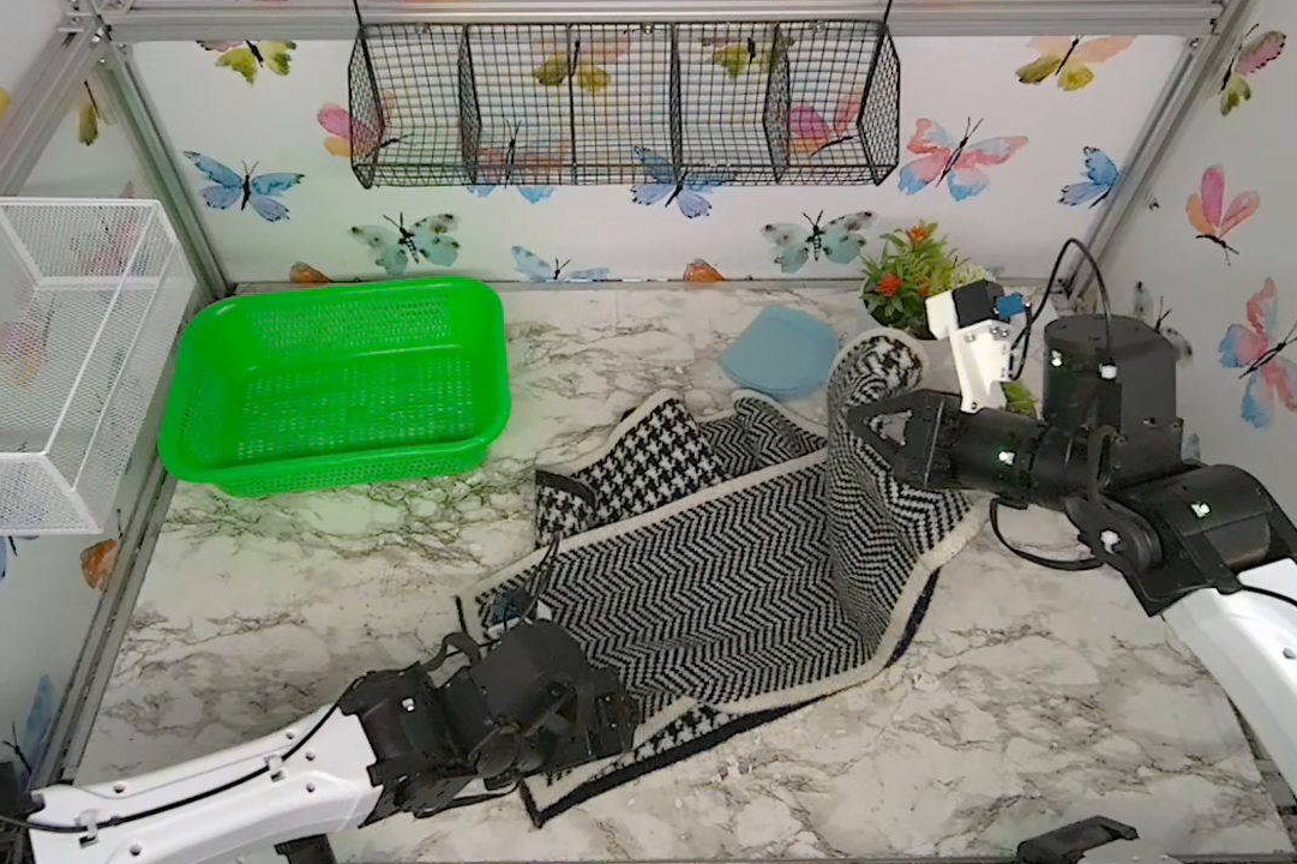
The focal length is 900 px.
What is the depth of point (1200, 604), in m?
0.470
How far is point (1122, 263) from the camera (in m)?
1.202
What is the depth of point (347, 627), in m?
0.930
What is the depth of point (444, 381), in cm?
113.6
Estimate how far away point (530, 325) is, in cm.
119.1
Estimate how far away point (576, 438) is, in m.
1.071
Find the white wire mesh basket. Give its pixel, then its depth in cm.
(32, 348), 77.9 cm
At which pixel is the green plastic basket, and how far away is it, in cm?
(282, 389), 112.3 cm
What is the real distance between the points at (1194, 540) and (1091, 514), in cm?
5.1
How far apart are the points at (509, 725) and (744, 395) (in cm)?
53.4
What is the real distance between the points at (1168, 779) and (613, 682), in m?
0.541
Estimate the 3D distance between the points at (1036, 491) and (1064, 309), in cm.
77.1
